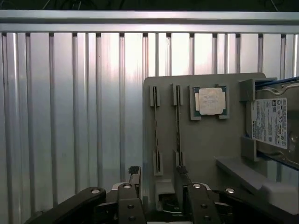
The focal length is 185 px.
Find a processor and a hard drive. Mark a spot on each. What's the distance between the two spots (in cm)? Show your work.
Processor: pixel (210, 100), depth ≈ 29.4 cm
Hard drive: pixel (273, 126), depth ≈ 23.7 cm
Difference across the image ≈ 7.5 cm
Depth difference = 29.4 − 23.7 = 5.7 cm
Distance = √(difference across the image² + depth difference²) = √(7.5² + 5.7²) = 9.4 cm
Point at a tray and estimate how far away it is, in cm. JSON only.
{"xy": [205, 145], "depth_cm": 30.9}
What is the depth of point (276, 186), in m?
0.182
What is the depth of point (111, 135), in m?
0.314
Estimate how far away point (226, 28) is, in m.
0.312
